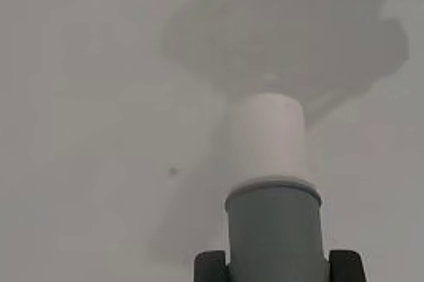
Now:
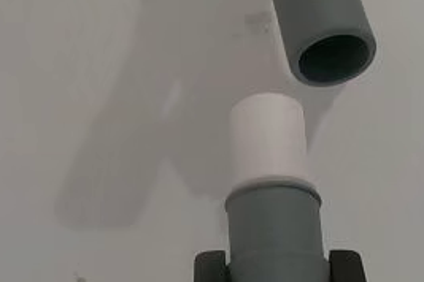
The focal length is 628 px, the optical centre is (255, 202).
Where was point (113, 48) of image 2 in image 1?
out of view
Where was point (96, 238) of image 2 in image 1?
[205, 132]
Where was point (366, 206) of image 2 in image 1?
out of view
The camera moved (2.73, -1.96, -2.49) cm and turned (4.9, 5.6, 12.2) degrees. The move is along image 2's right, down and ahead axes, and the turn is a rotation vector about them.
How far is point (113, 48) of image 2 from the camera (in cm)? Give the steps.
Same point in image 1: out of view, so can't triangulate
Depth ≈ 39.0 cm
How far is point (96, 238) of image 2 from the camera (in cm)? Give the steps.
Same point in image 1: (205, 132)
Lens distortion: small
Corrected for the turn = (205, 132) rotated by (-4.9, -5.6, -12.2) degrees = (135, 204)
Shift in x = 135 - 96 = 39 px
Pixels from centre = 135 - 255 = -120 px
Depth = (focal length × move right - pixels from centre × move ahead) / shift = (628 × 2.73 - (-120) × (-2.49)) / 39 = (1714.44 - 298.8) / 39 = 1415.64 / 39 = 36.3 cm
